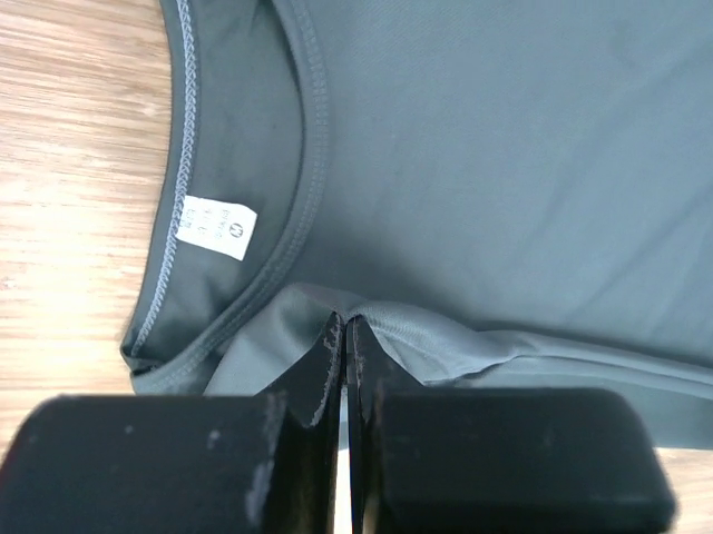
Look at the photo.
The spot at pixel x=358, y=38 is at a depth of 0.180m.
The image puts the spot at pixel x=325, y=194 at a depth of 0.203m.
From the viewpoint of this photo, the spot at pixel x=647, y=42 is 0.213m away.
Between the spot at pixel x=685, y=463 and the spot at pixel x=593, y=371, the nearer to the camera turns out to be the spot at pixel x=593, y=371.
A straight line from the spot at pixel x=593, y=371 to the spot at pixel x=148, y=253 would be 0.278m long.
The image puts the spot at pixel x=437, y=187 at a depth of 0.216m.
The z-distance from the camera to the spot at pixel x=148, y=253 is 0.194m.
